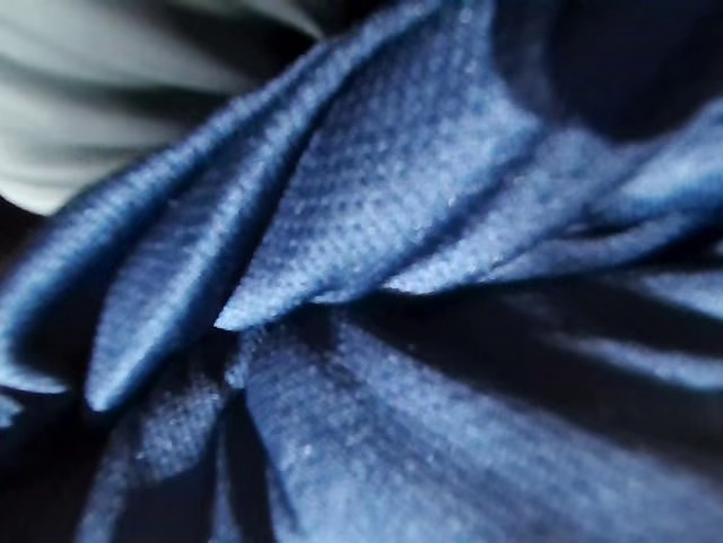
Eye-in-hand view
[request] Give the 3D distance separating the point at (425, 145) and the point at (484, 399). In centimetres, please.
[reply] Around 3.9 cm
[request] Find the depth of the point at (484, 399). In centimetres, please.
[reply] Around 5.6 cm
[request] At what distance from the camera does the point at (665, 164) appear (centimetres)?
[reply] Around 5.4 cm
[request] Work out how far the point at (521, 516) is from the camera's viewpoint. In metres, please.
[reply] Around 0.050 m
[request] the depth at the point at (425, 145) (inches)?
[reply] Around 2.0 in
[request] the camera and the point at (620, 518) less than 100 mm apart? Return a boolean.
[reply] True
